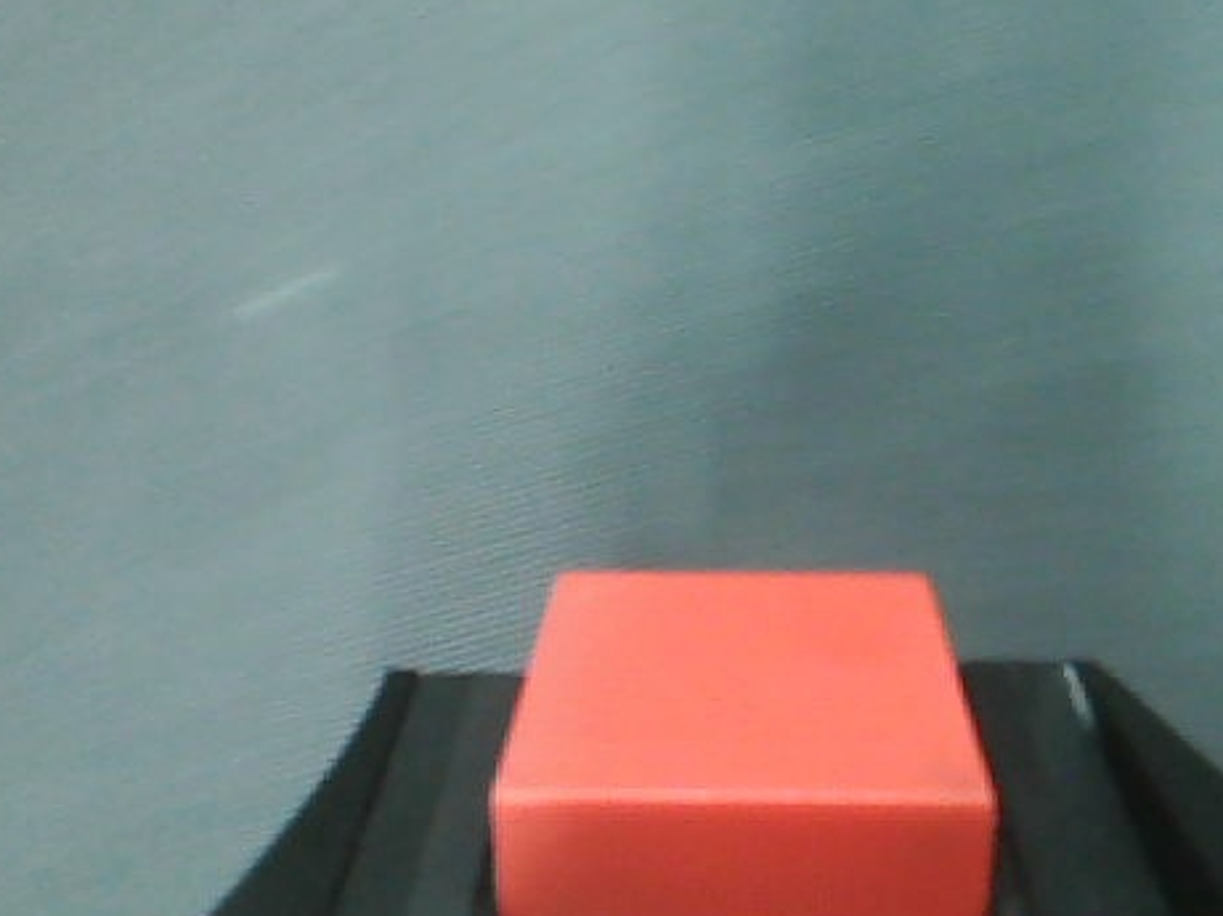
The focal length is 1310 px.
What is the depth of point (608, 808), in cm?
8.7
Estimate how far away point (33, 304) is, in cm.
23.7
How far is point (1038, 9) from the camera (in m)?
0.224
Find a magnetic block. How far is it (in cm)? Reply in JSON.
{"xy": [746, 808], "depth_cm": 8.7}
